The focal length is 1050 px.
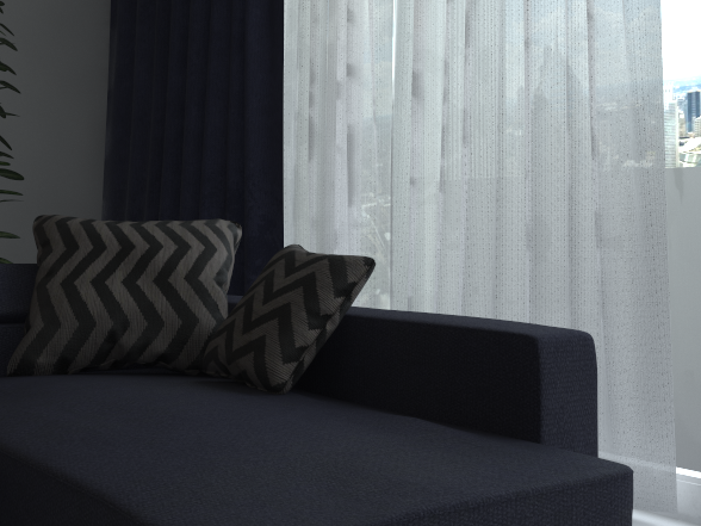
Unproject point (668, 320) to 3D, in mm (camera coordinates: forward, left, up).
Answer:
(2596, -782, -140)

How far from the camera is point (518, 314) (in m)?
3.05

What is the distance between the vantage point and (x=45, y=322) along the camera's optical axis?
2852 millimetres

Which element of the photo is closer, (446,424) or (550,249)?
(446,424)

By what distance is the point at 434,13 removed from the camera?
330cm

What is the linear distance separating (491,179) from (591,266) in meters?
0.46

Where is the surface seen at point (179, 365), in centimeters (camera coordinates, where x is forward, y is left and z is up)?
(289, 45, -27)

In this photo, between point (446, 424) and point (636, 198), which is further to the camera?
point (636, 198)

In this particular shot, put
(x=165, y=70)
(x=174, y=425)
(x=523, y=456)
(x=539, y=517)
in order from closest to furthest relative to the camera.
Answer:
(x=539, y=517) < (x=523, y=456) < (x=174, y=425) < (x=165, y=70)

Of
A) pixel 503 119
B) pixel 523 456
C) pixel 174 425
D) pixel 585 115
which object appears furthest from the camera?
pixel 503 119

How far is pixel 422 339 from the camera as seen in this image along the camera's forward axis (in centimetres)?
235

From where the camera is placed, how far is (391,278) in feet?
11.4

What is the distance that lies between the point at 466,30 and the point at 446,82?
0.63ft

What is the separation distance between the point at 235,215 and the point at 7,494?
7.60ft

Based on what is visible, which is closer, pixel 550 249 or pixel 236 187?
pixel 550 249

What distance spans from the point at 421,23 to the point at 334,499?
6.61 feet

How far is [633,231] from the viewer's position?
271cm

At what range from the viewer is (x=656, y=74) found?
260 centimetres

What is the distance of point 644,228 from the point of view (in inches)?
104

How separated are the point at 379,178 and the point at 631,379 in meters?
1.19

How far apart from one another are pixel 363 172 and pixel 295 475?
1998 millimetres

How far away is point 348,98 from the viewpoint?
11.9ft

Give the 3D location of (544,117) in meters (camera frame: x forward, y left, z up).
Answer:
(2.91, -0.54, 0.41)
